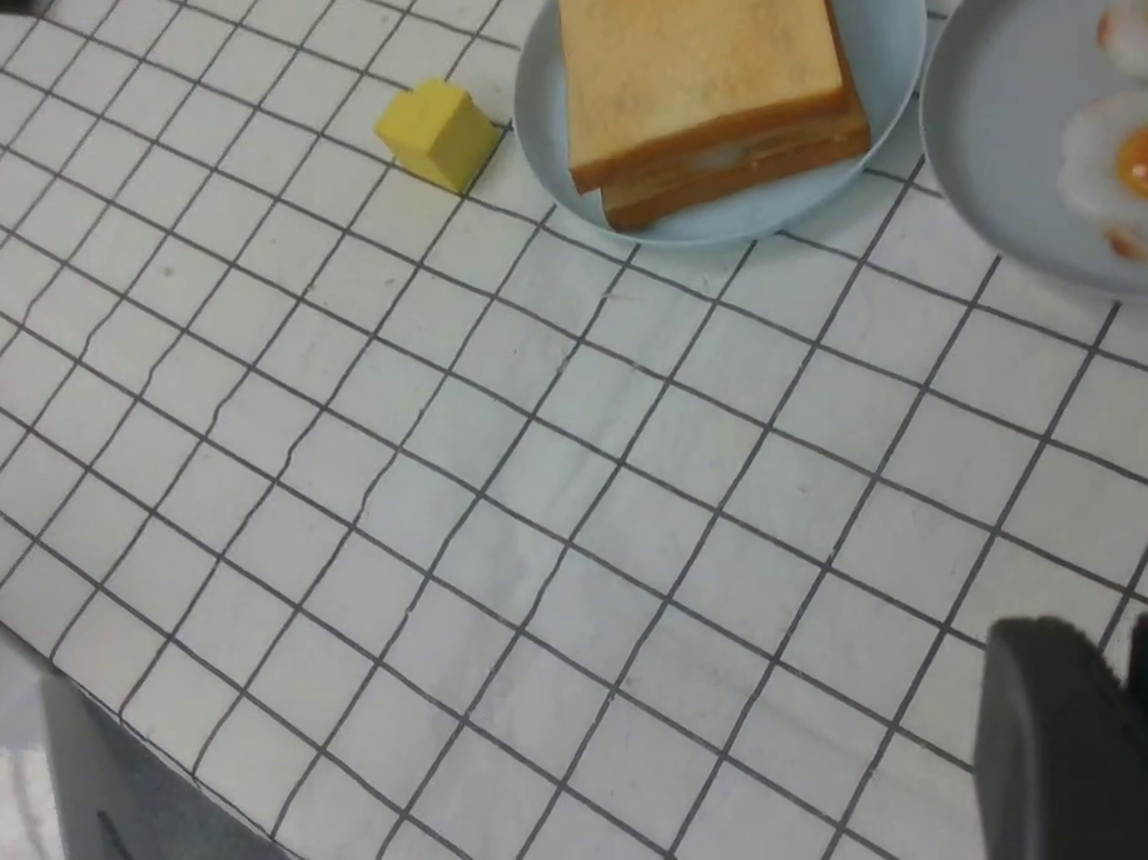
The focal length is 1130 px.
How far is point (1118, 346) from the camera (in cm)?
42.5
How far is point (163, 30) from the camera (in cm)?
65.2
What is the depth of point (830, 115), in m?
0.46
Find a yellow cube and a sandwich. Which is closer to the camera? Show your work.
Yellow cube: at (436, 129), depth ≈ 51.5 cm
Sandwich: at (714, 107), depth ≈ 46.1 cm
Comparison: 46.1 < 51.5
Closer to the camera: sandwich
